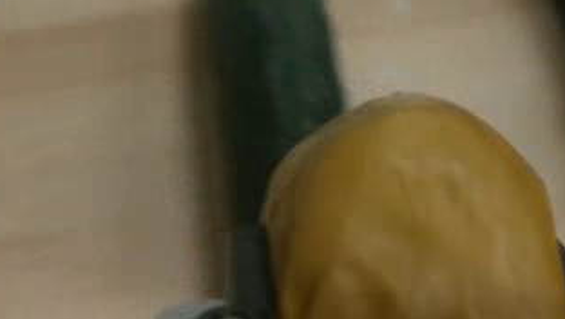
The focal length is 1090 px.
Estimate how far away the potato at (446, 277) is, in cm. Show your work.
Real span ≈ 3.9 cm
Edge pixels: (277, 304), (560, 260)
Apparent span = √((560 - 277)² + (304 - 260)²) = 286 px
Distance = focal length · real span / apparent span = 1090 · 3.9 / 286 = 14.9 cm
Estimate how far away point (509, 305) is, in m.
0.140
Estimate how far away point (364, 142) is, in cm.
15.5
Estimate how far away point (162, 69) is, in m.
0.358
